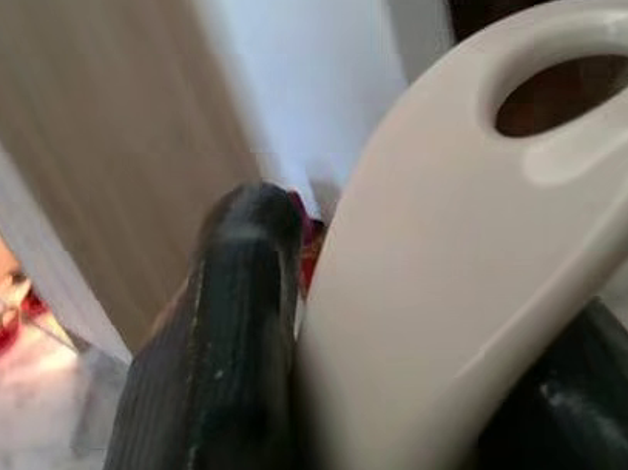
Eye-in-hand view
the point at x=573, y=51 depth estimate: 6.8 cm
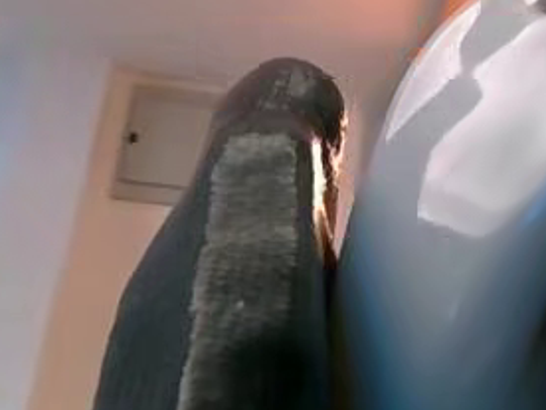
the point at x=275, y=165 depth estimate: 6.2 cm
